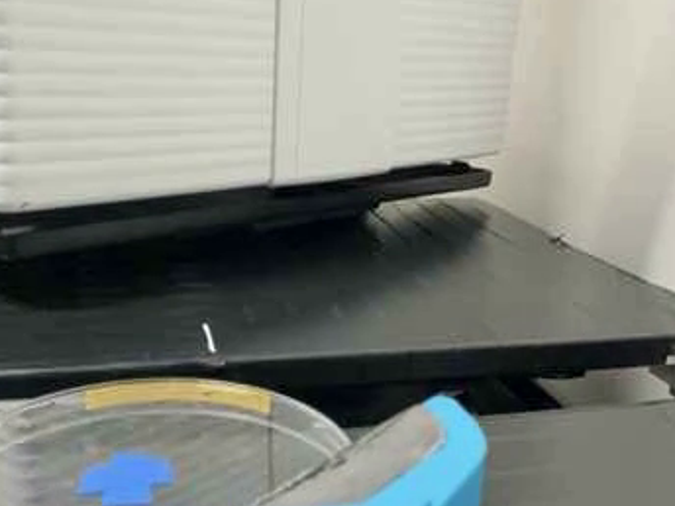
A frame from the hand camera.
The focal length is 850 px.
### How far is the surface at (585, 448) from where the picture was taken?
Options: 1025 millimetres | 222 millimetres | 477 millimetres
222 millimetres

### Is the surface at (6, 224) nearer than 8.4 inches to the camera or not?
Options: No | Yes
No

